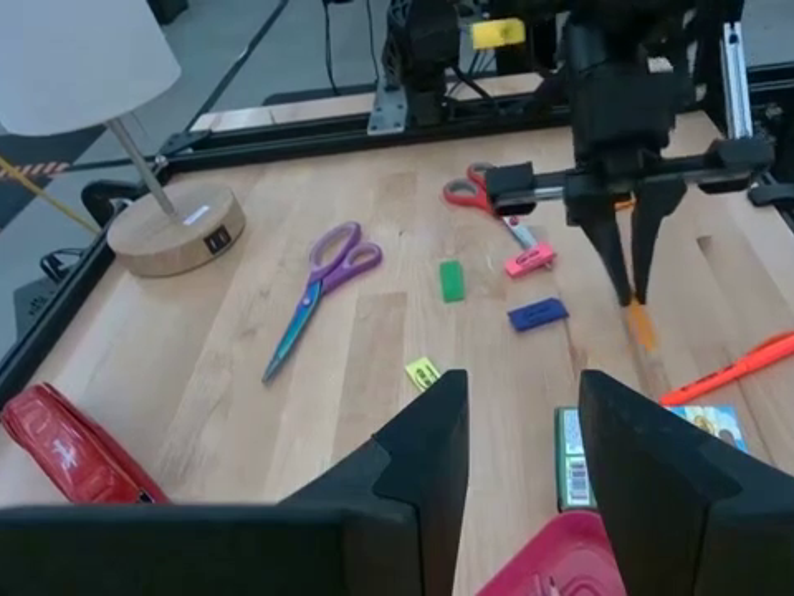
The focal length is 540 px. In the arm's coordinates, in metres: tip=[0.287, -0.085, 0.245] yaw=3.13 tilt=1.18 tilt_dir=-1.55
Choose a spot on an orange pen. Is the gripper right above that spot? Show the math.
Orange pen: at (788, 341)
Where the gripper would land: below the image
Error right in the image ~ 0.207 m
Error up in the image ~ 0.211 m
Image right, in the arm's axes = (cos(yaw), sin(yaw)) = (cos(3.13), sin(3.13)) = (-1.000, 0.012)
Image up, in the arm's axes = (-sin(yaw), cos(yaw)) = (-0.012, -1.000)
Move = error right * image right + error up * image up = 0.207 * (-1.000, 0.012) + 0.211 * (-0.012, -1.000) = (-0.210, -0.209) m
Target = tip + move = (0.287, -0.085) + (-0.210, -0.209) = (0.077, -0.294) m
Distance to move = sqrt((-0.210)**2 + (-0.209)**2) = 0.296 m
Lined up (within 0.02 m)? 0.296 >= 0.02, so no
